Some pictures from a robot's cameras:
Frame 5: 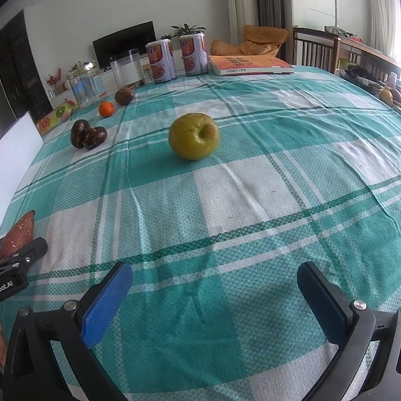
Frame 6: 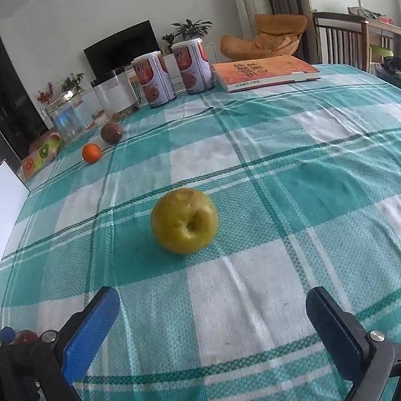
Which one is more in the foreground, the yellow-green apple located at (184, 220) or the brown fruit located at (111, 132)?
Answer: the yellow-green apple
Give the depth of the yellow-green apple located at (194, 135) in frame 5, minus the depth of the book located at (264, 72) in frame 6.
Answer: -189 millimeters
